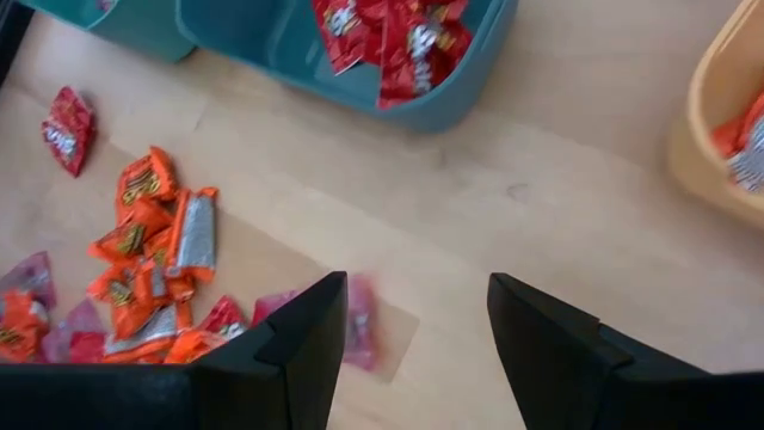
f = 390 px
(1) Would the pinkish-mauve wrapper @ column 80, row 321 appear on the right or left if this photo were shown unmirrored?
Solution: Left
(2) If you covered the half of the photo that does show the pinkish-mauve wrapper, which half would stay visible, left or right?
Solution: Right
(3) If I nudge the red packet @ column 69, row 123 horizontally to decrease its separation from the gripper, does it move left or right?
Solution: Right
